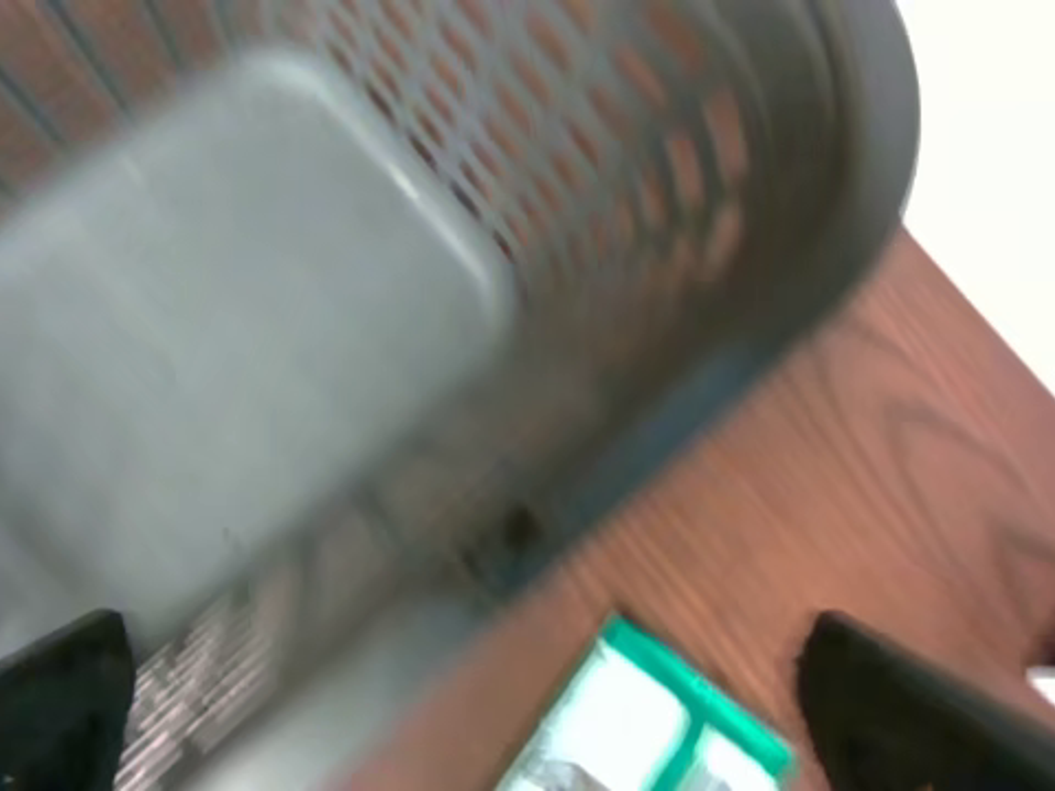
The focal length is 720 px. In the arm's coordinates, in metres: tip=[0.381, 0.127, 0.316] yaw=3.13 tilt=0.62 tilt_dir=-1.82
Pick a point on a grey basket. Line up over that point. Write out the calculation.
Grey basket: at (508, 174)
Spot straight below the gripper: (413, 593)
Error right in the picture: about 0.063 m
Error up in the picture: about 0.184 m
Picture right, in the arm's axes = (cos(yaw), sin(yaw)) = (cos(3.13), sin(3.13)) = (-1.000, 0.012)
Picture up, in the arm's axes = (-sin(yaw), cos(yaw)) = (-0.012, -1.000)
Move = error right * picture right + error up * picture up = 0.063 * (-1.000, 0.012) + 0.184 * (-0.012, -1.000) = (-0.065, -0.183) m
Goal = tip + move = (0.381, 0.127) + (-0.065, -0.183) = (0.316, -0.056) m
Distance to move = sqrt((-0.065)^2 + (-0.183)^2) = 0.194 m
Lined up before the move (within 0.02 m)? 0.194 >= 0.02, so no
